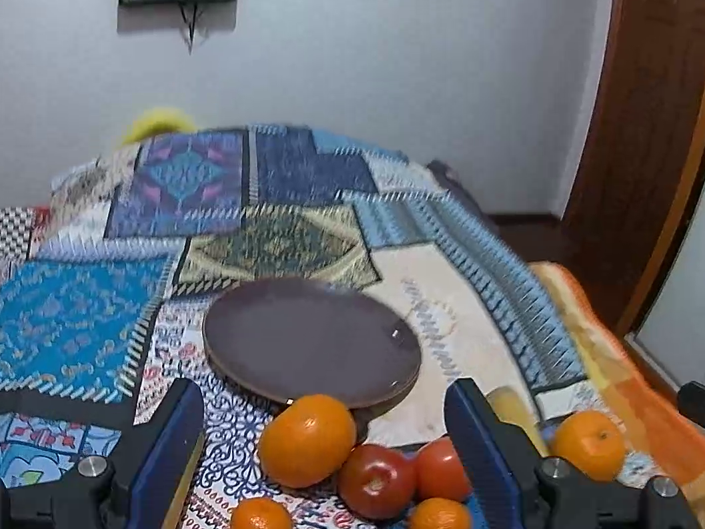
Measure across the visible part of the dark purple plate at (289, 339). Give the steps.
Actual size ~ 19.4 cm
Edge pixels: (203, 334), (420, 349)
Size in the image = sqrt((420 - 203)**2 + (349 - 334)**2) = 218 px
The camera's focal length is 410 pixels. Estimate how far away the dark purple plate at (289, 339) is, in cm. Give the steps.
Distance from the camera = focal length * actual size / size in the image = 410 * 19.4 / 218 = 36.5 cm
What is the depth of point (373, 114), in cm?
156.3
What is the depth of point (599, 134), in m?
1.767
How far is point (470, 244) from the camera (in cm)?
53.3
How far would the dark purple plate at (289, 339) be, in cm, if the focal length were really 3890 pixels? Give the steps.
Distance from the camera = focal length * actual size / size in the image = 3890 * 19.4 / 218 = 346.2 cm
